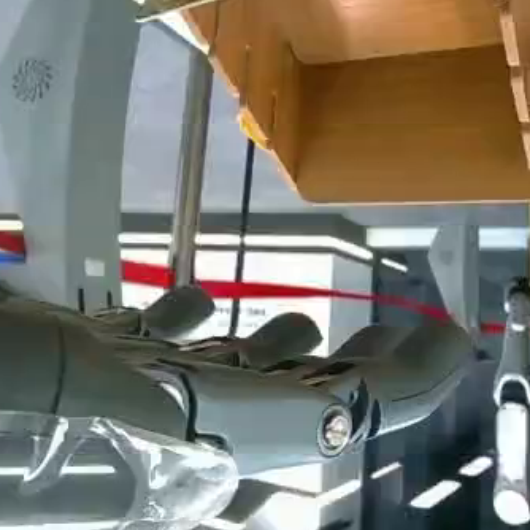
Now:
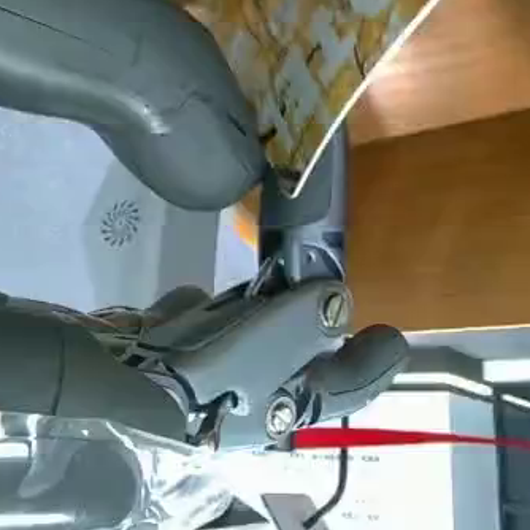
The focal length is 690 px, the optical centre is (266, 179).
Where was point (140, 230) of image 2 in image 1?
[52, 86]
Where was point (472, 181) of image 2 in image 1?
[405, 100]
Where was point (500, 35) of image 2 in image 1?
out of view
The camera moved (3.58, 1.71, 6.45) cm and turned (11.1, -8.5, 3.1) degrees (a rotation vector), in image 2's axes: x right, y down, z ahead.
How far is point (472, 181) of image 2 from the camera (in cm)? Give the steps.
Match in image 1: (405, 100)
Lens distortion: small
Without the rotation = (405, 100) rotated by (-11.1, 8.5, -3.1) degrees = (514, 223)
Parallax in x = 514 − 472 = 42 px
Pixels from centre = 514 − 266 = 248 px
Depth = (focal length × move right − pixels from centre × move ahead) / parallax = (690 × 3.58 − 248 × 6.45) / 42 = (2470.2 − 1599.6) / 42 = 870.6 / 42 = 20.7 cm
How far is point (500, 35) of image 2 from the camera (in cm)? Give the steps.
Match in image 1: out of view, so can't triangulate
Depth ≈ 19.3 cm
